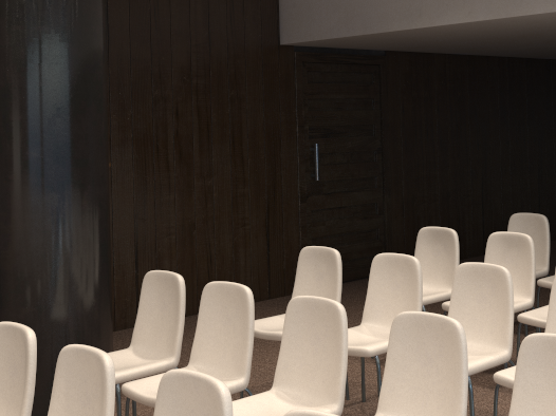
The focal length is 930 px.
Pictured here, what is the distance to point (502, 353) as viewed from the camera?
4810mm

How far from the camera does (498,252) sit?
638 centimetres

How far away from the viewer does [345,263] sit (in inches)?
386

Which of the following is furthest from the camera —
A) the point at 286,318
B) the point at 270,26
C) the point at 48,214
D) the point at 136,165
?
the point at 270,26

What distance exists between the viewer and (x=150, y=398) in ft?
14.2

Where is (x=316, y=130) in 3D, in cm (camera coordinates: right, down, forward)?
(40, -80, 944)

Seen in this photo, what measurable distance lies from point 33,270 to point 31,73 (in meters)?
1.15

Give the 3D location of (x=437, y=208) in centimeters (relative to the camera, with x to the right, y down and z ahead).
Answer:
(185, 0, 1076)

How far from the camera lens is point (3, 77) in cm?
543

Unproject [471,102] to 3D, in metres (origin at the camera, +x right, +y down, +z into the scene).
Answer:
(2.37, -1.28, 11.16)

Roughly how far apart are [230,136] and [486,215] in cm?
419

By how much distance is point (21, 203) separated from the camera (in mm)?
5477

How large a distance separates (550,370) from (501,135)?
8.57 meters

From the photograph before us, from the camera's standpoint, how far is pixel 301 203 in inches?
365

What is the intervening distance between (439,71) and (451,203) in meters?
1.57

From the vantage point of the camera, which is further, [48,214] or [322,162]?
[322,162]

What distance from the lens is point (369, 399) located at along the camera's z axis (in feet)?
18.8

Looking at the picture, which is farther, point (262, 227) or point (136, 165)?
point (262, 227)

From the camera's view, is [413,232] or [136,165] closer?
[136,165]

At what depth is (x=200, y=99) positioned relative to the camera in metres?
8.36

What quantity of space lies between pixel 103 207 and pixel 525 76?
25.4ft

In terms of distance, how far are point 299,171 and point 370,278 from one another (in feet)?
12.3

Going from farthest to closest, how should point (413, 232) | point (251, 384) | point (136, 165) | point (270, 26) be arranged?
1. point (413, 232)
2. point (270, 26)
3. point (136, 165)
4. point (251, 384)
